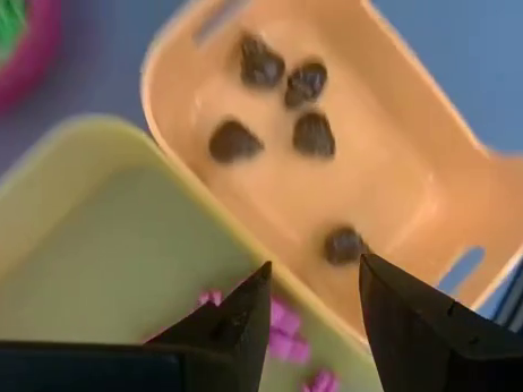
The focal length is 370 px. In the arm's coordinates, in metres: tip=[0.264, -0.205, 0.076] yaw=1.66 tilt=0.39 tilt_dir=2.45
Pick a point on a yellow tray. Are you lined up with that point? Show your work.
Yellow tray: at (101, 261)
Spot straight below the gripper: (251, 235)
Error right in the image ≈ -0.070 m
Error up in the image ≈ -0.010 m
Image right, in the arm's axes = (cos(yaw), sin(yaw)) = (cos(1.66), sin(1.66)) = (-0.089, 0.996)
Image up, in the arm's axes = (-sin(yaw), cos(yaw)) = (-0.996, -0.089)
Move = error right * image right + error up * image up = -0.070 * (-0.089, 0.996) + (-0.010) * (-0.996, -0.089) = (0.016, -0.069) m
New position = tip + move = (0.264, -0.205) + (0.016, -0.069) = (0.280, -0.274) m
Distance to move = sqrt(0.016^2 + (-0.069)^2) = 0.071 m
Lined up (within 0.02 m)? 0.071 >= 0.02, so no
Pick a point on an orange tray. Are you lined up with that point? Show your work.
Orange tray: at (404, 170)
Spot straight below the gripper: (251, 235)
Error right in the image ≈ 0.084 m
Error up in the image ≈ 0.033 m
Image right, in the arm's axes = (cos(yaw), sin(yaw)) = (cos(1.66), sin(1.66)) = (-0.089, 0.996)
Image up, in the arm's axes = (-sin(yaw), cos(yaw)) = (-0.996, -0.089)
Move = error right * image right + error up * image up = 0.084 * (-0.089, 0.996) + 0.033 * (-0.996, -0.089) = (-0.040, 0.081) m
New position = tip + move = (0.264, -0.205) + (-0.040, 0.081) = (0.224, -0.124) m
Distance to move = sqrt((-0.040)^2 + 0.081^2) = 0.090 m
Lined up (within 0.02 m)? 0.090 >= 0.02, so no
